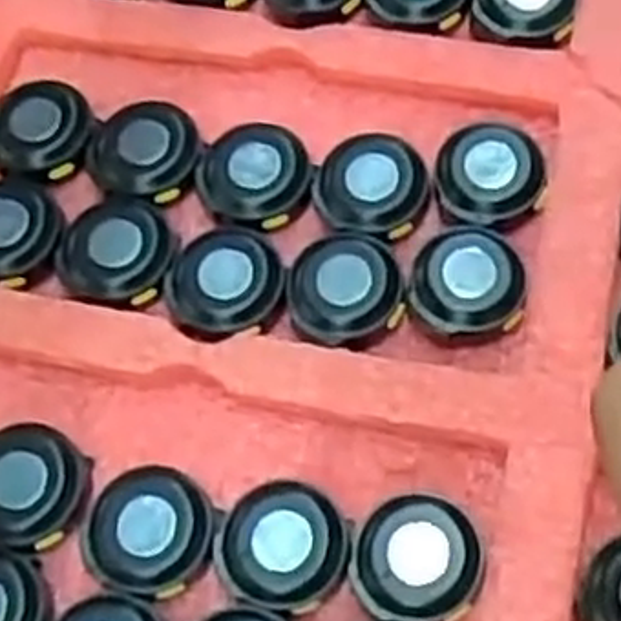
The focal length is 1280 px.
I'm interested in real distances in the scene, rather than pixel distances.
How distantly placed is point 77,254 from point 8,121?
0.047 meters

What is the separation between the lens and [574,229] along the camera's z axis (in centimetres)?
32.4

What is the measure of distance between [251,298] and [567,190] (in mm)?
87

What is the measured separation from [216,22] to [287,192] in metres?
0.062

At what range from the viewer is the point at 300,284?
0.328 m

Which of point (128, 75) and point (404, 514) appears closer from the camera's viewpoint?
point (404, 514)

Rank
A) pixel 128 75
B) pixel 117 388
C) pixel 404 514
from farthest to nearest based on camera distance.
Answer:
1. pixel 128 75
2. pixel 117 388
3. pixel 404 514

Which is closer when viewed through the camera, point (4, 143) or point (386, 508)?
point (386, 508)

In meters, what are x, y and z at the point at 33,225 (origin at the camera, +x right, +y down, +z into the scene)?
(-0.073, -0.023, 0.341)

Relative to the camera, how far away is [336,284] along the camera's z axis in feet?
1.058

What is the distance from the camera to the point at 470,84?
1.145 ft

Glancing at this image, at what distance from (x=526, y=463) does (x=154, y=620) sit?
0.092m

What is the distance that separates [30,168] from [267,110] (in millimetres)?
68

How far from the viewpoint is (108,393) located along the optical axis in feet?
1.087

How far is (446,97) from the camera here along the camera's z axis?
0.353 m

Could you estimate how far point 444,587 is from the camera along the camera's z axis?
11.37 inches

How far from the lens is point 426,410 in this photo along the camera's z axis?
0.308 metres

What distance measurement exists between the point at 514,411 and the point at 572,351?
2.2cm

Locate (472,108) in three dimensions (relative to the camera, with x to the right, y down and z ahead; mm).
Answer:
(45, -57, 353)

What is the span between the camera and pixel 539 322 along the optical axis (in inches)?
12.38

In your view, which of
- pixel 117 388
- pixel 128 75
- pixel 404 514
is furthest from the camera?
pixel 128 75

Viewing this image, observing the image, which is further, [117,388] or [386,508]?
[117,388]

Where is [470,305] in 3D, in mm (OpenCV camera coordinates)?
(40, -1, 315)
